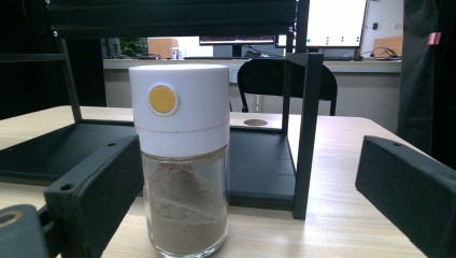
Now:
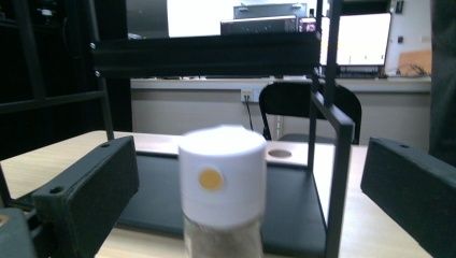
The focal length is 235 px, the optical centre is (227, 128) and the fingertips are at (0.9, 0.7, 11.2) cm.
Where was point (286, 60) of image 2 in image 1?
[260, 18]
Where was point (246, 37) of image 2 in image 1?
out of view
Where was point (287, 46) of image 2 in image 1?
[262, 2]
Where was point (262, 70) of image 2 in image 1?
[235, 28]
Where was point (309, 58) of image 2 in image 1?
[284, 15]
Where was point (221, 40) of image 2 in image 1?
out of view
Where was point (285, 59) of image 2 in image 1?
[259, 17]
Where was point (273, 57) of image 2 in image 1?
[246, 14]
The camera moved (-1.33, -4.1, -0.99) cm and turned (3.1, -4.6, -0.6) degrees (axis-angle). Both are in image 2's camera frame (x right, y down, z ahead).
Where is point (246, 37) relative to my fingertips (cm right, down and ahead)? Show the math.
Match in image 1: out of view, so can't triangulate
Depth: about 33.2 cm
Right of the camera: about 2.7 cm
Down from the camera: about -13.1 cm
From the fingertips = (right, down, depth) - fingertips = (2.7, -13.1, 33.2) - (0.9, 0.7, 11.2) = (1.8, -13.8, 22.0) cm
Is that point where the fingertips would close? no
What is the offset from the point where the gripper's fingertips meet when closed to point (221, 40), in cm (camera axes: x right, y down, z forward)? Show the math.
Match in image 1: out of view, so can't triangulate
Depth: about 34.2 cm
Right of the camera: about -1.0 cm
Down from the camera: about -13.0 cm
From the fingertips = (right, down, depth) - fingertips = (-1.0, -13.0, 34.2) - (0.9, 0.7, 11.2) = (-1.9, -13.7, 23.0) cm
Is that point where the fingertips would close? no
